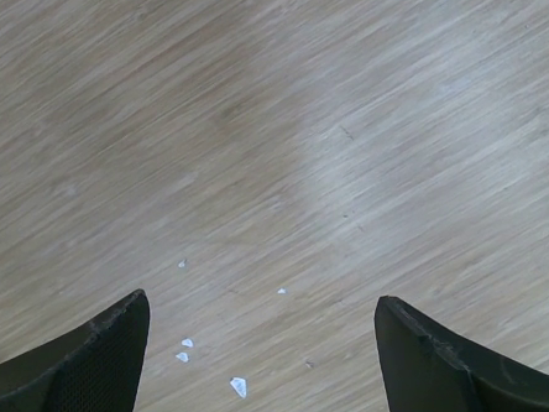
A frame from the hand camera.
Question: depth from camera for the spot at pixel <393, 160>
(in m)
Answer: Roughly 0.267 m from the viewpoint.

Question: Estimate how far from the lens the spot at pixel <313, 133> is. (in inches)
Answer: That's 10.3 in.

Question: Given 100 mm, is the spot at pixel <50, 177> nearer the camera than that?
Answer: no

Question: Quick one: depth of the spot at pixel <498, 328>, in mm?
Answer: I'd say 301 mm.

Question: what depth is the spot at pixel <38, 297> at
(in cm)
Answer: That's 27.6 cm.

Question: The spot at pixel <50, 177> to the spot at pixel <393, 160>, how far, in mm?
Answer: Straight line: 184 mm.

